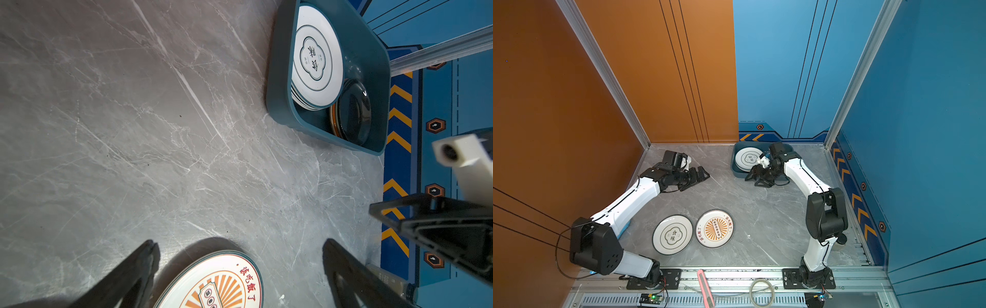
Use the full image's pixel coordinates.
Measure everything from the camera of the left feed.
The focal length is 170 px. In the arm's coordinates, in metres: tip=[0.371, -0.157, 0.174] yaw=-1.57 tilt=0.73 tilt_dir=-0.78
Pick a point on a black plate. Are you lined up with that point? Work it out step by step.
Black plate: at (353, 112)
Spot straight below the gripper: (173, 195)
Offset right in the image: about 0.402 m
Offset up in the image: about 0.148 m
Image right, in the arm's axes = (cos(yaw), sin(yaw)) = (cos(-1.57), sin(-1.57)) = (0.001, -1.000)
Image up, in the arm's axes = (-sin(yaw), cos(yaw)) = (1.000, 0.001)
Move = offset right * image right + offset up * image up = 0.402 * (0.001, -1.000) + 0.148 * (1.000, 0.001) = (0.148, -0.402) m
New position = tip + move = (0.371, -0.157) + (0.148, -0.402) = (0.519, -0.559) m
Length of the move = sqrt(0.148^2 + (-0.402)^2) = 0.428 m
Lined up (within 0.02 m)? 0.428 >= 0.02, so no
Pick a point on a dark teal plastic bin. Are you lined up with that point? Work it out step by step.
Dark teal plastic bin: at (280, 80)
Spot straight below the gripper: (173, 195)
Offset right in the image: about 0.137 m
Offset up in the image: about 0.155 m
Image right, in the arm's axes = (cos(yaw), sin(yaw)) = (cos(-1.57), sin(-1.57)) = (0.001, -1.000)
Image up, in the arm's axes = (-sin(yaw), cos(yaw)) = (1.000, 0.001)
Move = offset right * image right + offset up * image up = 0.137 * (0.001, -1.000) + 0.155 * (1.000, 0.001) = (0.155, -0.137) m
New position = tip + move = (0.371, -0.157) + (0.155, -0.137) = (0.526, -0.294) m
Length of the move = sqrt(0.155^2 + (-0.137)^2) = 0.207 m
Lined up (within 0.02 m)? 0.207 >= 0.02, so no
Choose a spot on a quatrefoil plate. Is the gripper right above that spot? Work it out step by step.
Quatrefoil plate: at (316, 58)
Spot straight below the gripper: (173, 195)
Offset right in the image: about 0.261 m
Offset up in the image: about 0.232 m
Image right, in the arm's axes = (cos(yaw), sin(yaw)) = (cos(-1.57), sin(-1.57)) = (0.001, -1.000)
Image up, in the arm's axes = (-sin(yaw), cos(yaw)) = (1.000, 0.001)
Move = offset right * image right + offset up * image up = 0.261 * (0.001, -1.000) + 0.232 * (1.000, 0.001) = (0.232, -0.261) m
New position = tip + move = (0.371, -0.157) + (0.232, -0.261) = (0.603, -0.418) m
Length of the move = sqrt(0.232^2 + (-0.261)^2) = 0.349 m
Lined up (within 0.02 m)? 0.349 >= 0.02, so no
